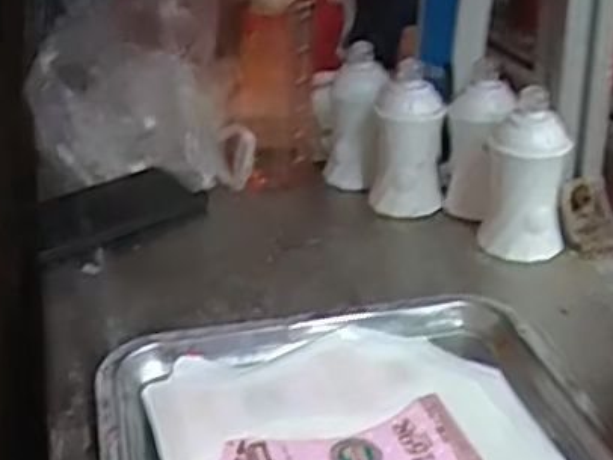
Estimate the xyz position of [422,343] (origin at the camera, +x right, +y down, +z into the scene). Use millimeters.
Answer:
(70, 69, 558)

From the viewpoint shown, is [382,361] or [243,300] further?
[243,300]

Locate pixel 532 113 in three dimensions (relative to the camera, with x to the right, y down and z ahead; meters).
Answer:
(0.155, -0.080, 0.627)

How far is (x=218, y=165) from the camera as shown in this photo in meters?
0.752

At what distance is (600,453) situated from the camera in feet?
1.555

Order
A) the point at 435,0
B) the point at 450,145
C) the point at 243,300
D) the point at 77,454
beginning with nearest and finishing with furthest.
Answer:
the point at 77,454
the point at 243,300
the point at 450,145
the point at 435,0

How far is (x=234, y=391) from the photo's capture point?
1.706 ft

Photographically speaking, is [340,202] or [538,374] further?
[340,202]

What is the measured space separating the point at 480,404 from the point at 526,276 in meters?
0.157

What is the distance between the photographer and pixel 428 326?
565 millimetres

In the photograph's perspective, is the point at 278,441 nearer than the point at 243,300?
Yes

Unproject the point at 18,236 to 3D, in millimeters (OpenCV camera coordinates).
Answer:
(-267, 6, 830)

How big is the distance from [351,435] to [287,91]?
13.06 inches

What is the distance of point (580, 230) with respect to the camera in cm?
68.1

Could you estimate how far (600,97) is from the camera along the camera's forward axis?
26.10 inches

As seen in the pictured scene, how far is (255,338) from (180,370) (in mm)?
49

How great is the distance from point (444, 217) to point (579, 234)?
0.346ft

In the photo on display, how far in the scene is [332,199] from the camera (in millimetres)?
758

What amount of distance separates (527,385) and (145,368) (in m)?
0.218

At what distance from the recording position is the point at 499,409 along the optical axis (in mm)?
506

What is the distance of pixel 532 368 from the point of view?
0.525 meters

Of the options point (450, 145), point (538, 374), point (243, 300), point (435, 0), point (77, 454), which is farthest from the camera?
point (435, 0)

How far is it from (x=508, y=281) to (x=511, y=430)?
0.156 metres
